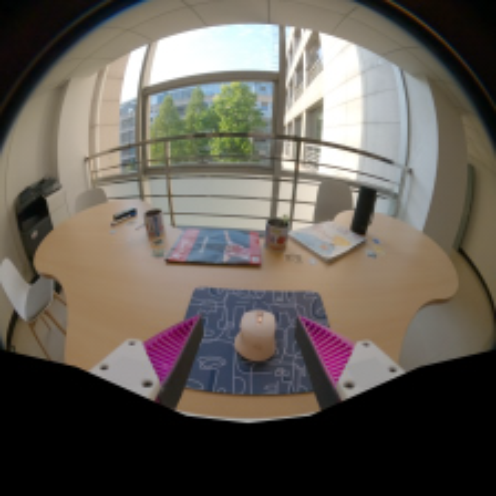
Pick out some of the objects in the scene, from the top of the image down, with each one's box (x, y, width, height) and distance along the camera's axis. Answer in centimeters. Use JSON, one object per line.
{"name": "white chair", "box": [312, 179, 40, 45], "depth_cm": 140.4}
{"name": "black cylinder", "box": [350, 186, 26, 49], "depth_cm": 68.7}
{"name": "patterned mug", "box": [144, 208, 20, 31], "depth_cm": 64.5}
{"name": "patterned mug", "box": [266, 217, 24, 33], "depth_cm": 58.2}
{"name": "open magazine", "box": [288, 221, 77, 40], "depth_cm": 67.6}
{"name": "red and blue magazine", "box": [166, 228, 95, 38], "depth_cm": 61.6}
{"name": "small glass", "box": [151, 237, 13, 20], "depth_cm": 62.1}
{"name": "dark blue mouse pad", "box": [186, 288, 142, 106], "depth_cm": 28.5}
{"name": "beige computer mouse", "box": [235, 310, 42, 51], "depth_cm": 29.9}

